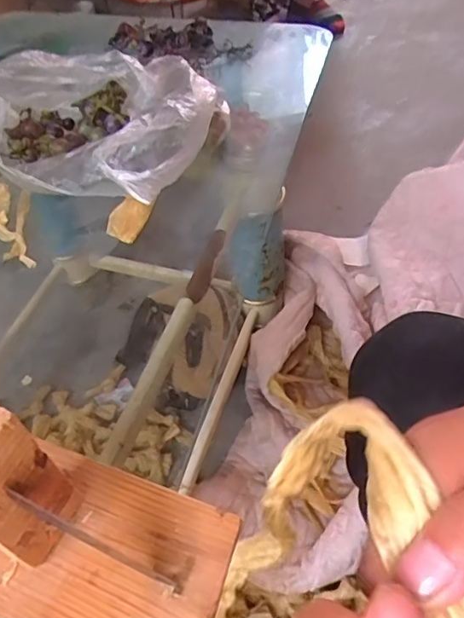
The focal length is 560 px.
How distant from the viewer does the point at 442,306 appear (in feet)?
2.705

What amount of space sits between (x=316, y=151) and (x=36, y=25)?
2.153 ft

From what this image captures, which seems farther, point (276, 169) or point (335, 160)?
point (335, 160)

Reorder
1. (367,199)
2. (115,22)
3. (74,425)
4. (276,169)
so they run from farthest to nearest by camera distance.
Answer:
(367,199), (74,425), (115,22), (276,169)

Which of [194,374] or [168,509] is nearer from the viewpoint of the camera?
[168,509]

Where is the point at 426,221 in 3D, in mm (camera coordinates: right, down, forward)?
(321, -145, 918)

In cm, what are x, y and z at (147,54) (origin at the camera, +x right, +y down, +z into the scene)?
(-9.9, -30.0, 65.6)

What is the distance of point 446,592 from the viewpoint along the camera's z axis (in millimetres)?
159

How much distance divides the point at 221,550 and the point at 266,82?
0.542 meters

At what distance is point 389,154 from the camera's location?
128.3 cm

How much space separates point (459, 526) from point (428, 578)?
0.057 ft

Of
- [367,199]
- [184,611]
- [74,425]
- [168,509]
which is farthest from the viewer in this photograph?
[367,199]

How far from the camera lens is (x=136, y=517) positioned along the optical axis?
302 mm

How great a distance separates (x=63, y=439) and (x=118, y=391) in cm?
13.2

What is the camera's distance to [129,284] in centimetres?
99.4

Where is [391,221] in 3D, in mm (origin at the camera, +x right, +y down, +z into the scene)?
(266, -147, 933)

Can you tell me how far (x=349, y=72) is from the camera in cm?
148.9

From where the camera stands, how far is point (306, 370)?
2.926 ft

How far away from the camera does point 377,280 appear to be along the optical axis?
0.855 meters

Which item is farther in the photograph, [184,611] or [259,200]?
[259,200]

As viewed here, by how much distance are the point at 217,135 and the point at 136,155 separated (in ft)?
0.266

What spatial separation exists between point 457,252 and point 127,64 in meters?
0.603

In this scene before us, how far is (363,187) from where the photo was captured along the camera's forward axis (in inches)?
48.42
